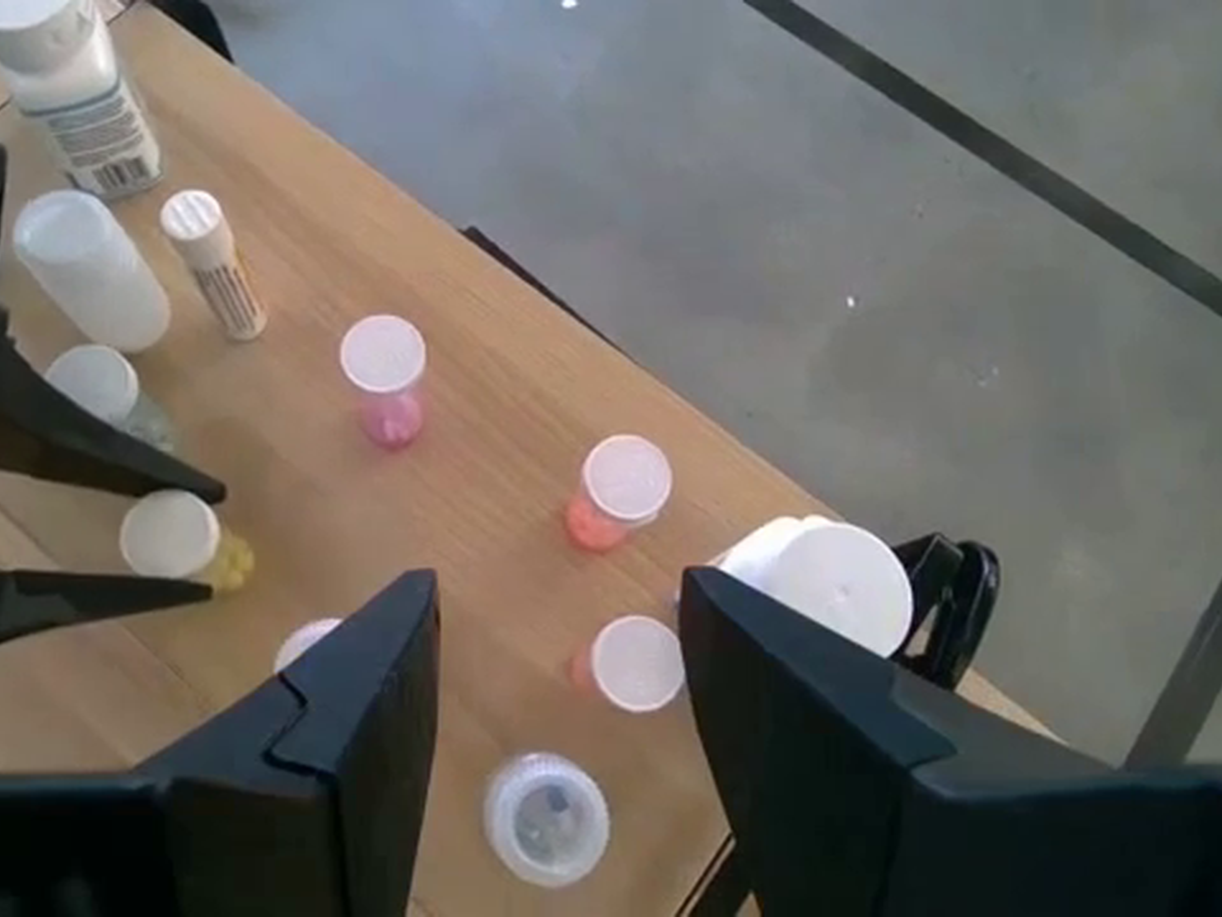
Question: Width across the white cap seen at (543, 801), please.
[A] 3.5 cm
[B] 6.3 cm
Answer: [A] 3.5 cm

Question: Give the depth of the white jar seen at (34, 47) relative to the camera.
[A] 16.5 cm
[B] 26.6 cm
Answer: [B] 26.6 cm

Question: How far does the camera sit from the white cap seen at (543, 801)?
[A] 4.9 cm
[B] 22.0 cm
[C] 13.4 cm
[D] 8.1 cm
Answer: [B] 22.0 cm

